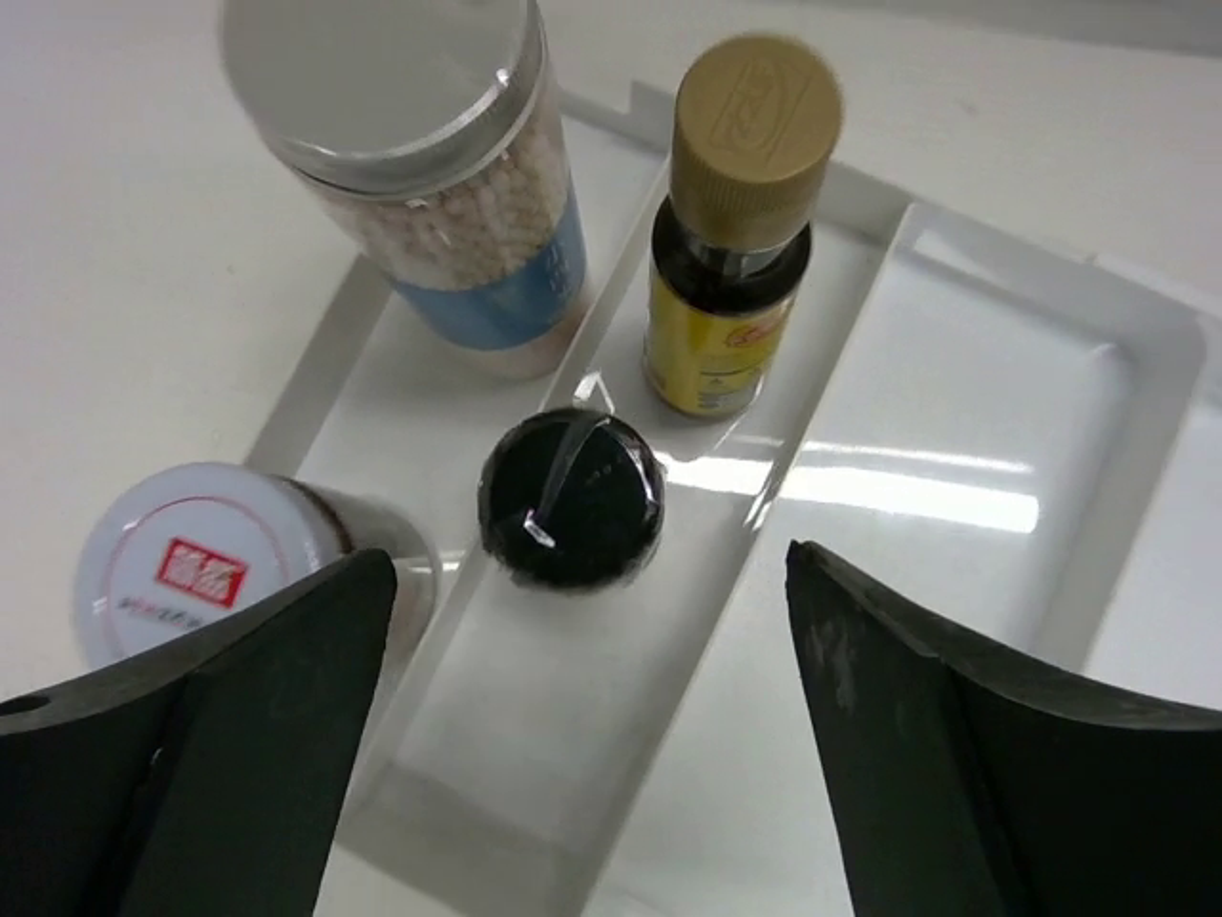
**Question:** Let's figure out how wide the black-capped jar at pixel (571,499) is.
A) 4.0 cm B) 7.6 cm
**Answer:** A

**Question:** Could you check which is nearer to the camera, the black-capped jar at pixel (571,499) or the white tray at pixel (955,499)?
A) the white tray B) the black-capped jar
**Answer:** B

**Question:** how far is it the black-capped jar at pixel (571,499) to the red-labelled jar at pixel (191,564)
A) 9.2 cm B) 17.2 cm
**Answer:** A

**Question:** Tell me how far it is between the silver-capped jar at pixel (438,172) and the slim yellow bottle at pixel (736,249).
A) 1.7 cm B) 3.8 cm C) 2.5 cm D) 5.7 cm
**Answer:** D

